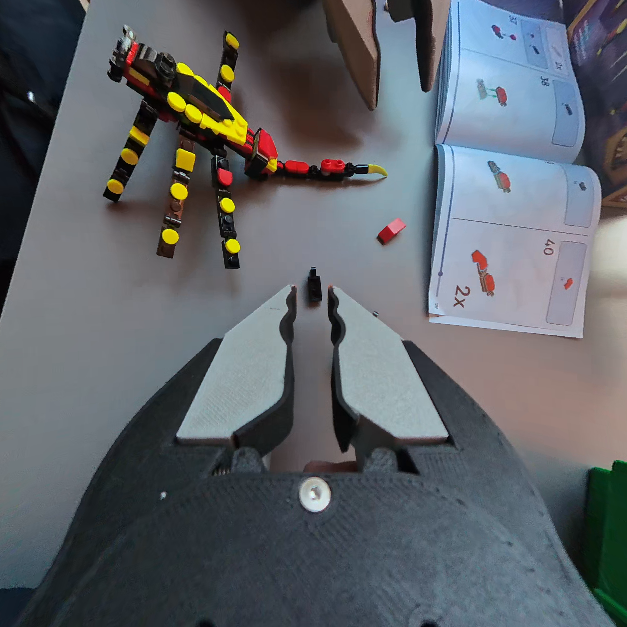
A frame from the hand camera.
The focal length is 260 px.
From where this photo was taken, how far away is point column 122, row 373? -> 6.1in.
Is point column 76, row 484 nearer the camera than point column 538, row 68 is? (Y/N) -> Y
What depth would a depth sensor at the camera report for point column 65, row 174? -> Roughly 6.9in from the viewpoint.
